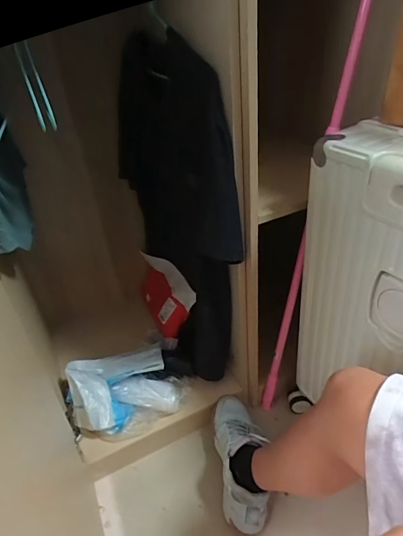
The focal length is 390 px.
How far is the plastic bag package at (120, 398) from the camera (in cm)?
96.1
